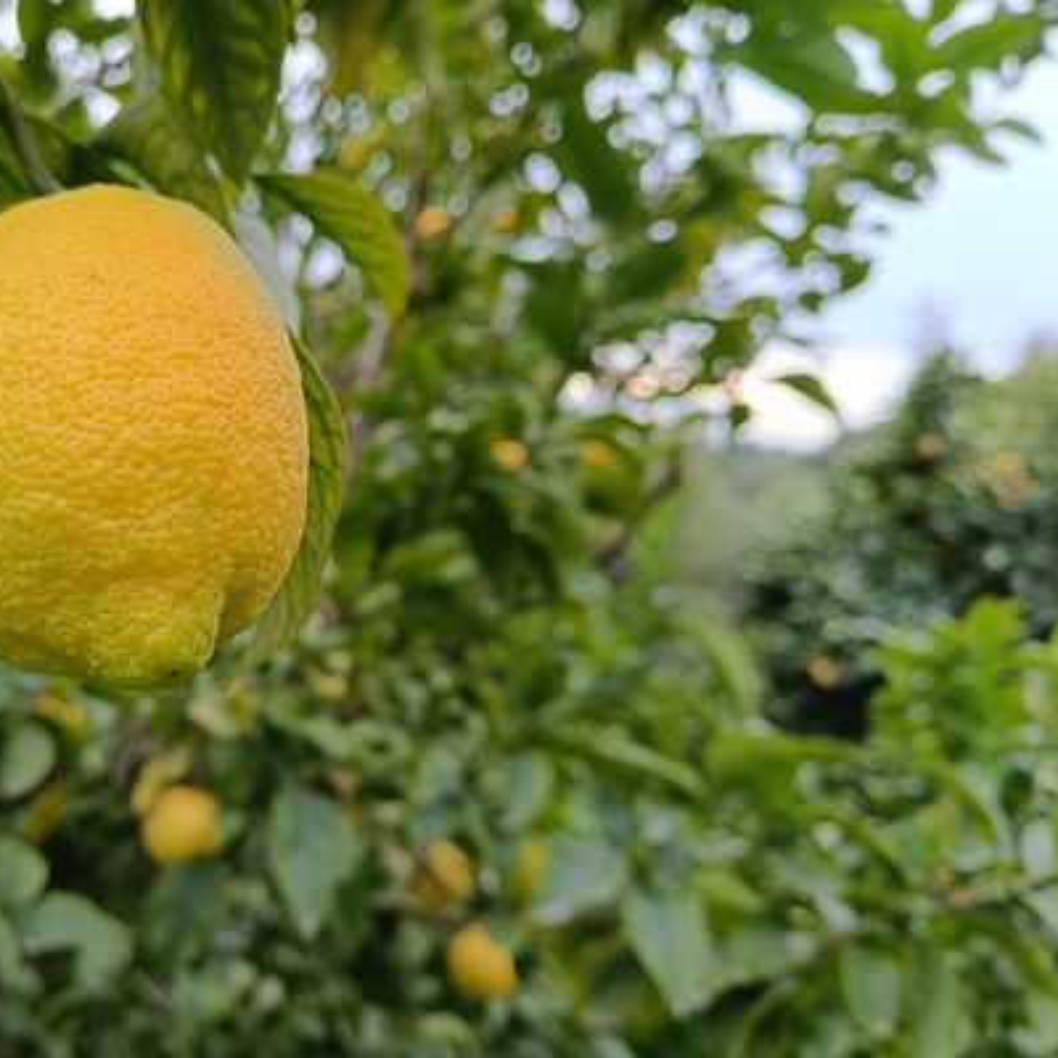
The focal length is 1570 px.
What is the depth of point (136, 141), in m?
0.309
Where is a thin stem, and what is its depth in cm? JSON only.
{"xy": [22, 133], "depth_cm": 29.6}
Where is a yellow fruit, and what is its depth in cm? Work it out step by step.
Location: (96, 435)
Opposite edges: (70, 191), (128, 683)
Size in the image = sqrt((128 - 70)^2 + (683 - 191)^2) = 495 px
Real size: about 8.1 cm
Depth = focal length * real size / size in the image = 1570 * 8.1 / 495 = 25.7 cm
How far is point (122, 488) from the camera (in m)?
0.253
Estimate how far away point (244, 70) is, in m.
0.306
